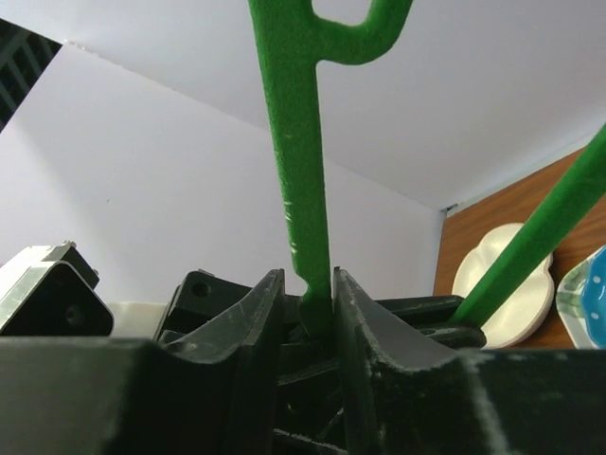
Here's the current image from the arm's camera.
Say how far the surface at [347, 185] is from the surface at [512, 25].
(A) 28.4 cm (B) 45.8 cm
(B)

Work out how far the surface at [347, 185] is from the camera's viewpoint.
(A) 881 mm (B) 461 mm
(A)

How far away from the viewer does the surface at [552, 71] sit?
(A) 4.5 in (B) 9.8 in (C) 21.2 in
(C)

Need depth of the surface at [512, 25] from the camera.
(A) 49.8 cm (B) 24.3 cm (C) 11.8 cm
(A)

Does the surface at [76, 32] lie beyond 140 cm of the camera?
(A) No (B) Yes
(A)

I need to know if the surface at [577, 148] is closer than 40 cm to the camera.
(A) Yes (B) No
(B)

